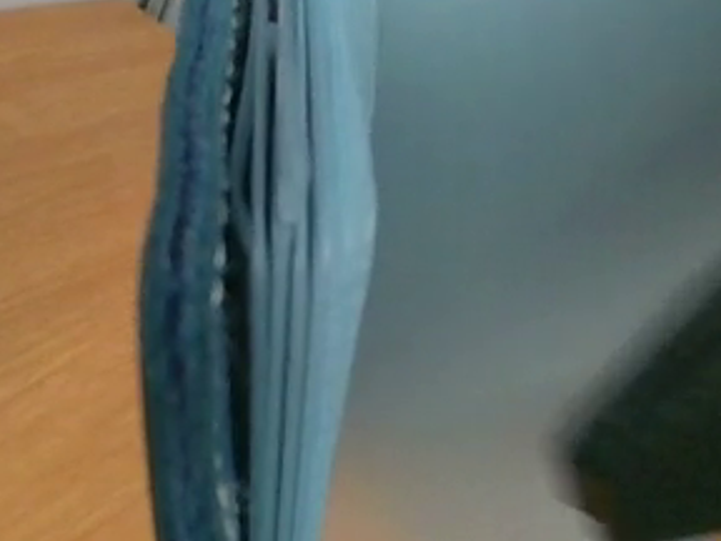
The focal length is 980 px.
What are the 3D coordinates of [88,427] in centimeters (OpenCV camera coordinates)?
(-13.5, 7.8, 47.4)

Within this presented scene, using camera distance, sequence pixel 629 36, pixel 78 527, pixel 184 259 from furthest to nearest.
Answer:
pixel 78 527
pixel 629 36
pixel 184 259

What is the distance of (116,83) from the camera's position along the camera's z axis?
0.75 meters

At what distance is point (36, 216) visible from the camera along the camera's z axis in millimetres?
580

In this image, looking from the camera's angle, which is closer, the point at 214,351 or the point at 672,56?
the point at 214,351

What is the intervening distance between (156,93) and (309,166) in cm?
72.6

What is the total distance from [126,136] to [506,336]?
0.60 metres

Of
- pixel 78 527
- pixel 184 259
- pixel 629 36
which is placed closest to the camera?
pixel 184 259

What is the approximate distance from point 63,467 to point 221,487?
406mm

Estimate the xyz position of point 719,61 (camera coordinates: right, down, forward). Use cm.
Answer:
(4.2, -2.4, 11.9)

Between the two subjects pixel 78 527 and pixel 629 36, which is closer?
pixel 629 36

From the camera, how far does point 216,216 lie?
0.231 ft

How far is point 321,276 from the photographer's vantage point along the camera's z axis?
74 mm

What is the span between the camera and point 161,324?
0.227ft

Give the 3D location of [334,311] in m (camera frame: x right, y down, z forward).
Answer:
(-0.002, 0.003, 0.076)

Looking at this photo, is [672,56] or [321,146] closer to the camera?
[321,146]

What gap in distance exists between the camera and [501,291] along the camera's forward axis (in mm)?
139

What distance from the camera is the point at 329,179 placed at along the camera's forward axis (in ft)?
0.24

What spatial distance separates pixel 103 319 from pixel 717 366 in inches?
19.24

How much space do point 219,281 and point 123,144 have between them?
25.44 inches

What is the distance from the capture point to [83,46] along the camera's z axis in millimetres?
773

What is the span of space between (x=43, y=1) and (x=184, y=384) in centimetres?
80.7

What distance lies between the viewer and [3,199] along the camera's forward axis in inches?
22.76
